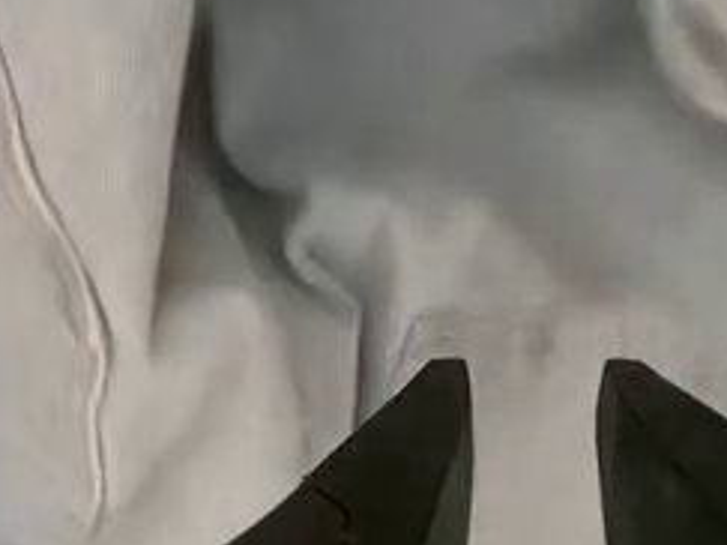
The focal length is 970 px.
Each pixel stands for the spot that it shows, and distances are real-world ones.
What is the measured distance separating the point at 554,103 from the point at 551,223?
0.114 ft

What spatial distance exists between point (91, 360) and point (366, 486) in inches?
5.13

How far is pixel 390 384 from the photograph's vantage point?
0.24 meters

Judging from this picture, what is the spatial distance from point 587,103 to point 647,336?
6.9cm

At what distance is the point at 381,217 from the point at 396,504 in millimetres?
175

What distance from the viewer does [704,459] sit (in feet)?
0.26

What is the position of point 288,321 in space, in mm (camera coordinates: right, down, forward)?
(-18, 12, 239)

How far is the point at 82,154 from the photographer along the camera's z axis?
0.18m

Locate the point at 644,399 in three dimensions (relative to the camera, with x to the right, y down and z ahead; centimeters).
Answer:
(2.7, 1.2, 9.3)

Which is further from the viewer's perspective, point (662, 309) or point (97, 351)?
point (662, 309)

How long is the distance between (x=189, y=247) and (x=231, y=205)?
0.059 ft

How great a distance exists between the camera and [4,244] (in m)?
0.18

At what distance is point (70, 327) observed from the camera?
0.625 feet

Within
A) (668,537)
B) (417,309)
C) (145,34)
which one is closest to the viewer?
(668,537)

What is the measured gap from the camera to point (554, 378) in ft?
0.84

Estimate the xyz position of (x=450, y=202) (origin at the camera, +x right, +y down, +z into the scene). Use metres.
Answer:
(0.023, -0.019, 0.253)

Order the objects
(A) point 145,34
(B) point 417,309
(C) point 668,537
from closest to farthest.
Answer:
(C) point 668,537 < (A) point 145,34 < (B) point 417,309

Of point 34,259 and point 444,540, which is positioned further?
point 34,259

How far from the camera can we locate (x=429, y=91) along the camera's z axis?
263 millimetres

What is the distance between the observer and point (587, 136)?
0.897 ft

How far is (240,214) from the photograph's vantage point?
24.6 centimetres

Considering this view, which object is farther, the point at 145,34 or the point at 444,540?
the point at 145,34

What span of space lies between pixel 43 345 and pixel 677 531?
142 millimetres
